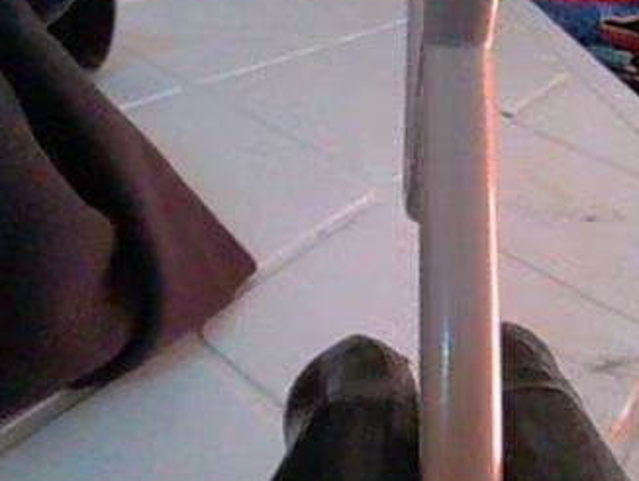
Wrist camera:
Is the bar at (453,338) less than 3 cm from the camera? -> no
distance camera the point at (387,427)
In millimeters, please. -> around 67 mm
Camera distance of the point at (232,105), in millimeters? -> around 320 mm
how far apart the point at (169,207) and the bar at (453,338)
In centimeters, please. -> around 13.7 cm
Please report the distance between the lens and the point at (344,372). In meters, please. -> around 0.078 m
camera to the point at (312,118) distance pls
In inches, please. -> around 12.4 in
